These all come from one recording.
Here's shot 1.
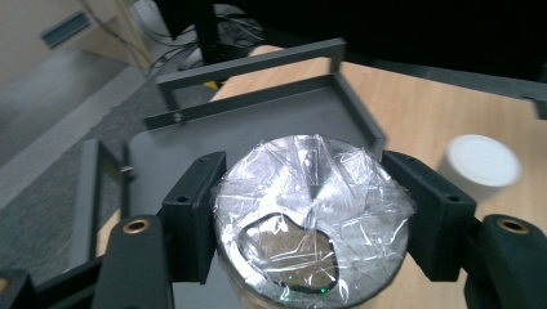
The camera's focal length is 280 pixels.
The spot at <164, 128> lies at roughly 35 centimeters from the camera.
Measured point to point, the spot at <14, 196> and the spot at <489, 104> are 182 centimeters apart.
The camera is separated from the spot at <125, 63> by 194 centimeters.
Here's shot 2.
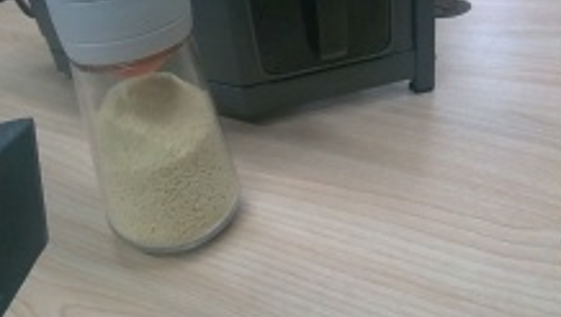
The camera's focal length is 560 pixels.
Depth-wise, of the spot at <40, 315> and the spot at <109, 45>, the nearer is the spot at <109, 45>.
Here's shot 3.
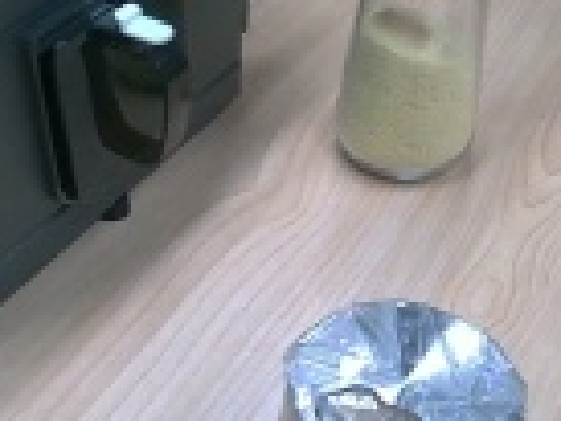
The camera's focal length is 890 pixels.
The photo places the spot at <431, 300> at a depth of 45 centimeters.
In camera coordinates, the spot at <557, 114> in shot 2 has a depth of 36 centimeters.
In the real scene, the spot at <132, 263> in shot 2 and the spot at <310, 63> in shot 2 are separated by 17 centimeters, point to point.
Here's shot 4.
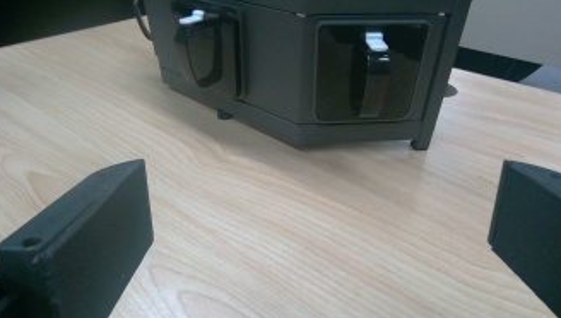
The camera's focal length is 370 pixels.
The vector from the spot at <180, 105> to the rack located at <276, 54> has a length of 18 centimeters.
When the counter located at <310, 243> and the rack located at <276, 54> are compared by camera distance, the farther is the rack.
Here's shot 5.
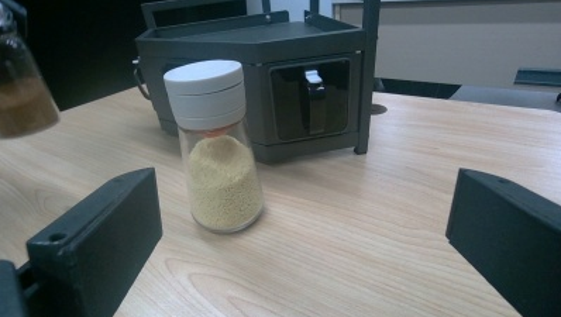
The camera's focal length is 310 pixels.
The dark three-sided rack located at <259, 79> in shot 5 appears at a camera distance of 34 centimeters.
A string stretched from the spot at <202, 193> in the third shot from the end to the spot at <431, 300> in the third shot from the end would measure 14 centimeters.
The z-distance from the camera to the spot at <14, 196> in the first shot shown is 130 centimeters.
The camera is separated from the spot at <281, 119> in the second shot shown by 40 centimeters.
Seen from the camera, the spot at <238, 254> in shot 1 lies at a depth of 7 centimeters.
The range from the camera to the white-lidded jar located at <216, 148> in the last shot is 26 centimeters.
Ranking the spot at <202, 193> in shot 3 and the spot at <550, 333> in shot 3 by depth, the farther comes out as the spot at <202, 193> in shot 3.
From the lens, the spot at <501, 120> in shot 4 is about 44 centimeters away.
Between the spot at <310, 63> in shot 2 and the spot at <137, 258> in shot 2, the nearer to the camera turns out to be the spot at <137, 258> in shot 2.
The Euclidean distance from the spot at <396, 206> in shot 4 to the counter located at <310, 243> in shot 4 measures 8 centimeters.
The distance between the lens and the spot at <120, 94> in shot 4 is 48 centimeters.
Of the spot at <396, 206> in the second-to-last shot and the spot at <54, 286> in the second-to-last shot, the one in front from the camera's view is the spot at <54, 286> in the second-to-last shot.
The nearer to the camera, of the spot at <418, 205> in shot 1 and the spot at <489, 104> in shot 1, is the spot at <418, 205> in shot 1.
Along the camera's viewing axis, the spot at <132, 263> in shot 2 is 29 centimeters out.
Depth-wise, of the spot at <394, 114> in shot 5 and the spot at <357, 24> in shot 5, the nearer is the spot at <394, 114> in shot 5.
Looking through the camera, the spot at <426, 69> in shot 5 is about 161 centimeters away.
